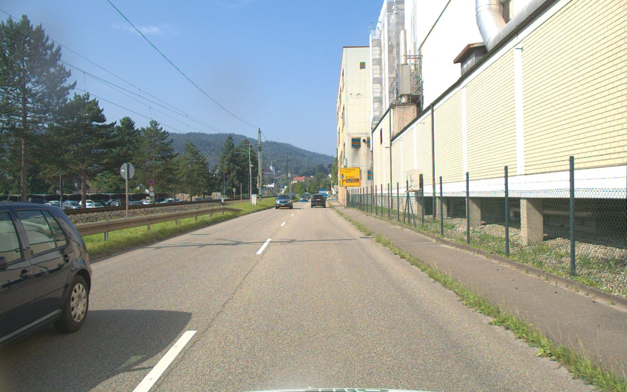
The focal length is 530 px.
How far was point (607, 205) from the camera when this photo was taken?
37.9ft

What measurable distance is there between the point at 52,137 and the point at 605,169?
165 feet

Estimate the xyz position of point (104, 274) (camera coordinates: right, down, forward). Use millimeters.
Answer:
(-2678, 973, 6610)

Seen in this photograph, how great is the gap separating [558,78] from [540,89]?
879mm

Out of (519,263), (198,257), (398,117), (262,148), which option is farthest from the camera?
(262,148)

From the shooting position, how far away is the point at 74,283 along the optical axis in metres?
5.73

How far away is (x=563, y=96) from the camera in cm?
1032

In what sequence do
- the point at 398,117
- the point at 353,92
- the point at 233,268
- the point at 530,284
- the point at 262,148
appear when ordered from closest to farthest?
the point at 530,284
the point at 233,268
the point at 398,117
the point at 353,92
the point at 262,148

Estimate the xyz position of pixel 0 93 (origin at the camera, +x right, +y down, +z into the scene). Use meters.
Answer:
(-27.95, -8.28, 46.34)

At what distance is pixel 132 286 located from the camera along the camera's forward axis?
8938 mm

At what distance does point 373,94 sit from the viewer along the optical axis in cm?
5765

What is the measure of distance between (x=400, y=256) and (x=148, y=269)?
6016mm

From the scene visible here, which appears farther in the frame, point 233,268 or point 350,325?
point 233,268

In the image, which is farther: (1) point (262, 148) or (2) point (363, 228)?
(1) point (262, 148)

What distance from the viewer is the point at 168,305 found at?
737 centimetres

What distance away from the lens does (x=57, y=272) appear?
5.35 meters

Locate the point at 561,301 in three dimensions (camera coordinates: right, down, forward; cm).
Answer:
(330, 140, 716)

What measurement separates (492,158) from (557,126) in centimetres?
420

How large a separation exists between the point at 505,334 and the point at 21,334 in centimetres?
488

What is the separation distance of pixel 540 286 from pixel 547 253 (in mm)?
1888

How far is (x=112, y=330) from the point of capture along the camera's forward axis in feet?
19.8

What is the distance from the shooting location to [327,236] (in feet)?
63.9

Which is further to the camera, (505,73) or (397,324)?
(505,73)
